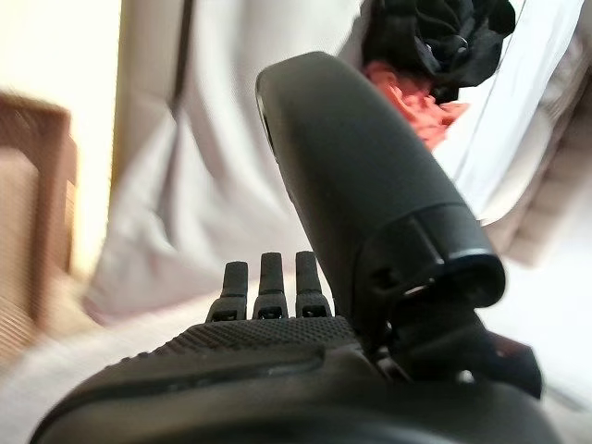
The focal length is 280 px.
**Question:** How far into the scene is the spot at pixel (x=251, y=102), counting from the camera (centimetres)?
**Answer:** Roughly 42.7 centimetres.

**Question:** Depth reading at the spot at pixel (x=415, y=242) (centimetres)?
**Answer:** Roughly 5.0 centimetres.

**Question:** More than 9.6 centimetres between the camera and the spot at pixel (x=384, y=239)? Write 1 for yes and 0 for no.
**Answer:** 0

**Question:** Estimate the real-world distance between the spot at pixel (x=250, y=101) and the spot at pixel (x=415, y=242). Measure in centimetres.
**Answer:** Roughly 42.5 centimetres.

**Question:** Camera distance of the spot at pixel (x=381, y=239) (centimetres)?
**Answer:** Roughly 5.2 centimetres.

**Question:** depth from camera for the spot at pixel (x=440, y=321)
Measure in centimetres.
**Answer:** Roughly 5.2 centimetres.

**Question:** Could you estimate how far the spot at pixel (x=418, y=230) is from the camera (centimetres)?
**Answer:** Roughly 5.1 centimetres.

